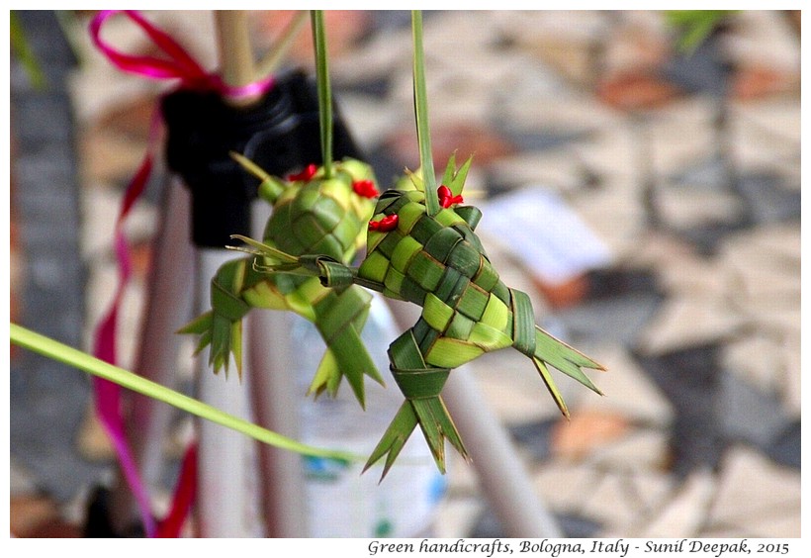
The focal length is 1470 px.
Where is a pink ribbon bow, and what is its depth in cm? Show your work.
Pixel: (122, 247)
Opposite edges: (145, 532), (157, 30)
Size in the image = √((157 − 145)² + (532 − 30)²) = 502 px
True size ≈ 31.2 cm
Distance from the camera = focal length × true size / size in the image = 1470 × 31.2 / 502 = 91.4 cm
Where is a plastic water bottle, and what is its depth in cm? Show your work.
Pixel: (360, 436)
Opposite edges: (305, 320), (382, 535)
Size in the image = √((382 − 305)² + (535 − 320)²) = 228 px
True size ≈ 18.5 cm
Distance from the camera = focal length × true size / size in the image = 1470 × 18.5 / 228 = 119.3 cm
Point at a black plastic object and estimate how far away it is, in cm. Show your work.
Pixel: (249, 137)
Opposite edges: (186, 184), (316, 103)
Size in the image = √((316 − 186)² + (184 − 103)²) = 153 px
True size ≈ 8.7 cm
Distance from the camera = focal length × true size / size in the image = 1470 × 8.7 / 153 = 83.6 cm
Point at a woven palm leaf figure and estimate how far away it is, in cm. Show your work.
Pixel: (445, 304)
Opposite edges: (386, 191), (466, 458)
Size in the image = √((466 − 386)² + (458 − 191)²) = 279 px
True size ≈ 12.6 cm
Distance from the camera = focal length × true size / size in the image = 1470 × 12.6 / 279 = 66.4 cm
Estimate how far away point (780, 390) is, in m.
1.54
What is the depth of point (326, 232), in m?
0.73
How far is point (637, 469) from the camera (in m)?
1.46
